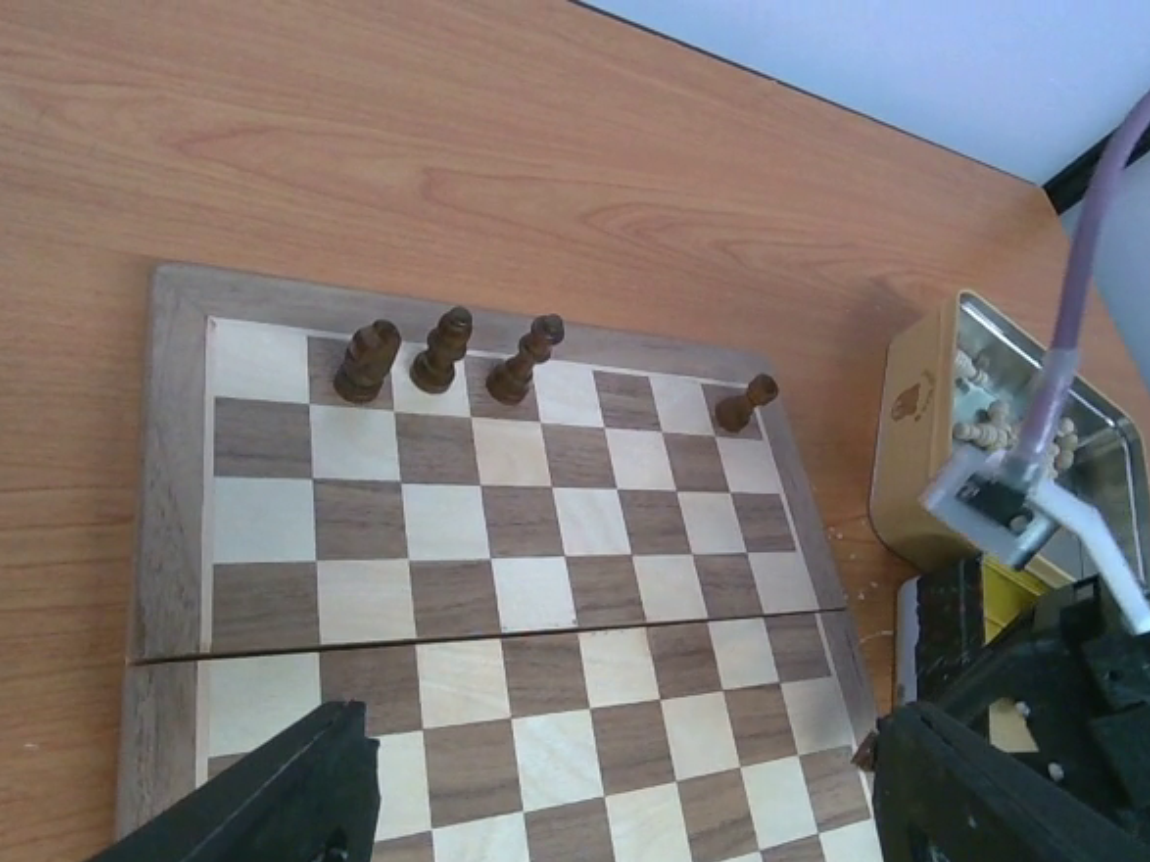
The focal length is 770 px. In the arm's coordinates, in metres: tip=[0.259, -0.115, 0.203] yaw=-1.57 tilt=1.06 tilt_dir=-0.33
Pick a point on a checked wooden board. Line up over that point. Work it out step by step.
Checked wooden board: pixel (573, 588)
Going straight down, the gripper lands at: (346, 848)
Offset right in the picture ≈ 0.069 m
Offset up in the picture ≈ 0.094 m
Picture right, in the arm's axes = (cos(yaw), sin(yaw)) = (cos(-1.57), sin(-1.57)) = (0.001, -1.000)
Picture up, in the arm's axes = (-sin(yaw), cos(yaw)) = (1.000, 0.001)
Move = offset right · picture right + offset up · picture up = 0.069 · (0.001, -1.000) + 0.094 · (1.000, 0.001) = (0.094, -0.069) m
Goal = tip + move = (0.259, -0.115) + (0.094, -0.069) = (0.353, -0.184) m
Distance to move = √(0.094² + (-0.069)²) = 0.117 m
Lined up before moving (within 0.02 m)? 0.117 ≥ 0.02, so no
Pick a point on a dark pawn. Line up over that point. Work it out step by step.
Dark pawn: pixel (433, 371)
Going straight down, the gripper lands at: (346, 848)
Offset right in the picture ≈ 0.001 m
Offset up in the picture ≈ 0.166 m
Picture right, in the arm's axes = (cos(yaw), sin(yaw)) = (cos(-1.57), sin(-1.57)) = (0.001, -1.000)
Picture up, in the arm's axes = (-sin(yaw), cos(yaw)) = (1.000, 0.001)
Move = offset right · picture right + offset up · picture up = 0.001 · (0.001, -1.000) + 0.166 · (1.000, 0.001) = (0.166, -0.001) m
Goal = tip + move = (0.259, -0.115) + (0.166, -0.001) = (0.425, -0.116) m
Distance to move = √(0.166² + (-0.001)²) = 0.166 m
Lined up before moving (within 0.02 m)? 0.166 ≥ 0.02, so no
